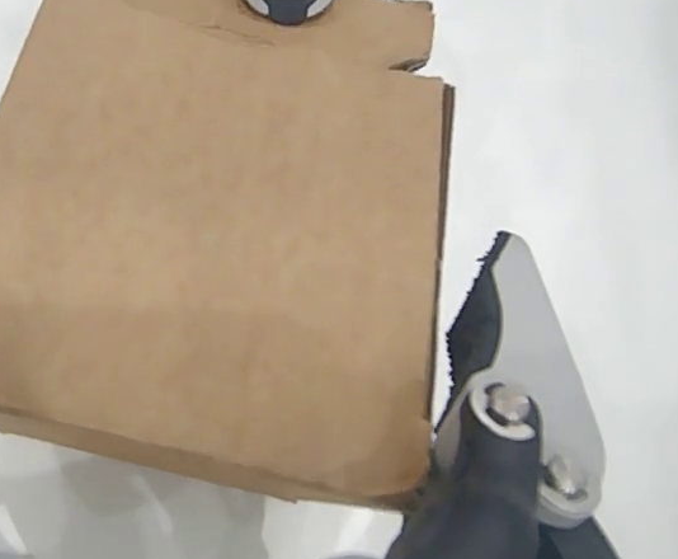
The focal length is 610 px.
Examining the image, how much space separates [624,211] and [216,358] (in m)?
0.185

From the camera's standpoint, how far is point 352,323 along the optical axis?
4.02 inches

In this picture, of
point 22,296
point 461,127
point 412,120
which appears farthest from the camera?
point 461,127

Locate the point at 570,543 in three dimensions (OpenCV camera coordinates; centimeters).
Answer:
(3.0, 3.4, 9.1)

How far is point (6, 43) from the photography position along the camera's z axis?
0.180 metres

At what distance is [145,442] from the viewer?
0.093 metres

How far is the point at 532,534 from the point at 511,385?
0.022 metres

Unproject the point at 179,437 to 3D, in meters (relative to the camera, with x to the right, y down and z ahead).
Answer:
(-0.024, 0.025, 0.094)

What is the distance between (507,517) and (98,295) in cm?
6.1

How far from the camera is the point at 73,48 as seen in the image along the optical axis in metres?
0.102

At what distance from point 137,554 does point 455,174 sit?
0.151 metres

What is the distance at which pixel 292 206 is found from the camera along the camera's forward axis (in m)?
0.106

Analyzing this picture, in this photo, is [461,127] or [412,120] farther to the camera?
[461,127]

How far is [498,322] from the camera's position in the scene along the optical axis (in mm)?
110

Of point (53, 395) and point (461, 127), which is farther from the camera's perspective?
point (461, 127)

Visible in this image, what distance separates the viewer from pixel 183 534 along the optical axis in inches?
6.10

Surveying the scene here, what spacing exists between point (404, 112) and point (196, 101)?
0.149 feet

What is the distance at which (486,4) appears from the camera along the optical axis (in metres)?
0.249

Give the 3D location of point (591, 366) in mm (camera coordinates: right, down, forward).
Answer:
(74, 25, 208)

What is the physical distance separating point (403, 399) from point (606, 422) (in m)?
0.124

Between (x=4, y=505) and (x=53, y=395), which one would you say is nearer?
(x=53, y=395)

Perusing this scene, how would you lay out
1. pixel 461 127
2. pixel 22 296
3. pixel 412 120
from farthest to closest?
pixel 461 127
pixel 412 120
pixel 22 296

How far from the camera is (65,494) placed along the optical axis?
14.8 cm
